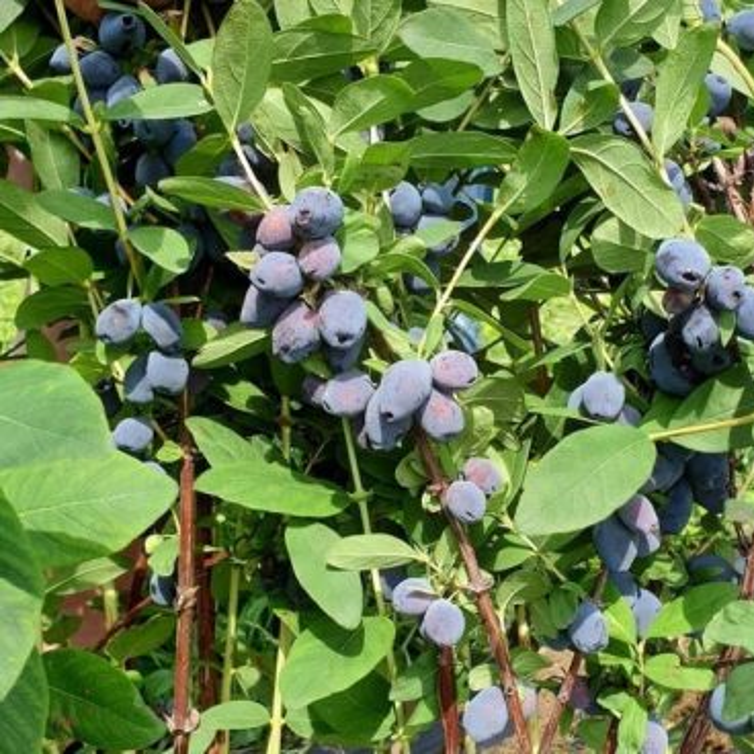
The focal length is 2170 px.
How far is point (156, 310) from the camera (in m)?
0.637
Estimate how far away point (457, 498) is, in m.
0.603
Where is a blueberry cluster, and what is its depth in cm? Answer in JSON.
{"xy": [699, 316], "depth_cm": 59.2}
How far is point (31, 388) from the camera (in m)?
0.501
